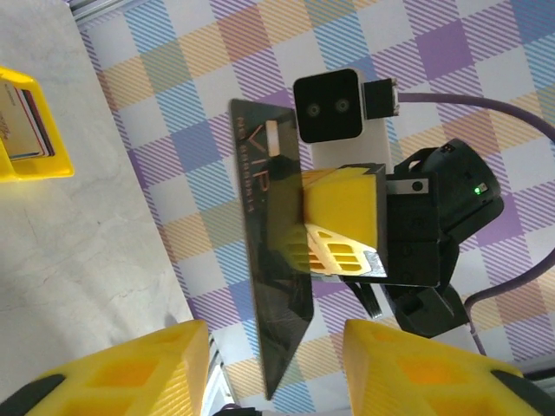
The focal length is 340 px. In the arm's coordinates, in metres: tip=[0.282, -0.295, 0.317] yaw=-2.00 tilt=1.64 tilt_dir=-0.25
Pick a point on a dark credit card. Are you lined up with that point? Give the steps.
Dark credit card: at (271, 259)
Spot straight below the gripper: (263, 342)
Gap right in the picture ≈ -0.015 m (measured parallel to the ground, though from here the point appears right of the landing spot)
Gap up in the picture ≈ 0.016 m
Picture right, in the arm's axes = (cos(yaw), sin(yaw)) = (cos(-2.00), sin(-2.00)) = (-0.416, -0.909)
Picture up, in the arm's axes = (-sin(yaw), cos(yaw)) = (0.909, -0.416)
Move = gap right × picture right + gap up × picture up = -0.015 × (-0.416, -0.909) + 0.016 × (0.909, -0.416) = (0.021, 0.007) m
Target = tip + move = (0.282, -0.295) + (0.021, 0.007) = (0.303, -0.288) m
Distance to move = √(0.021² + 0.007²) = 0.022 m
Lined up (within 0.02 m)? 0.022 ≥ 0.02, so no
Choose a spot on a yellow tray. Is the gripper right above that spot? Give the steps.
Yellow tray: at (30, 167)
Spot straight below the gripper: (263, 342)
Gap right in the picture ≈ -0.106 m
Gap up in the picture ≈ 0.295 m
Picture right, in the arm's axes = (cos(yaw), sin(yaw)) = (cos(-2.00), sin(-2.00)) = (-0.416, -0.909)
Picture up, in the arm's axes = (-sin(yaw), cos(yaw)) = (0.909, -0.416)
Move = gap right × picture right + gap up × picture up = -0.106 × (-0.416, -0.909) + 0.295 × (0.909, -0.416) = (0.312, -0.026) m
Target = tip + move = (0.282, -0.295) + (0.312, -0.026) = (0.594, -0.321) m
Distance to move = √(0.312² + (-0.026)²) = 0.313 m
Lined up (within 0.02 m)? 0.313 ≥ 0.02, so no
